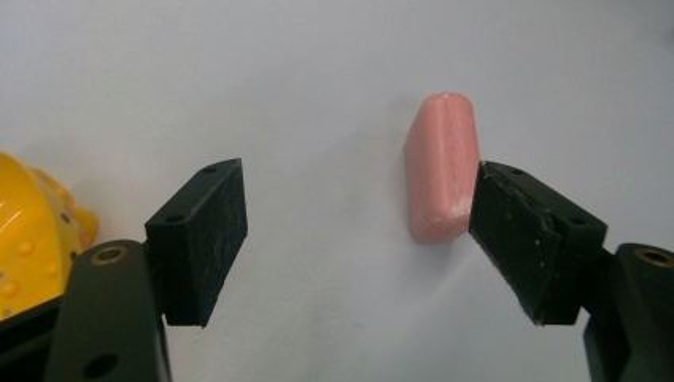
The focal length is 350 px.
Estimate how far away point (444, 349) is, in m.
0.194
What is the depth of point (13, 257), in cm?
18.4
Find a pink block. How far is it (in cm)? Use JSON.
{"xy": [441, 167], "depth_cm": 17.7}
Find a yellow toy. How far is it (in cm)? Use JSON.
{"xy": [35, 231], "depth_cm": 18.8}
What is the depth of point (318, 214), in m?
0.220
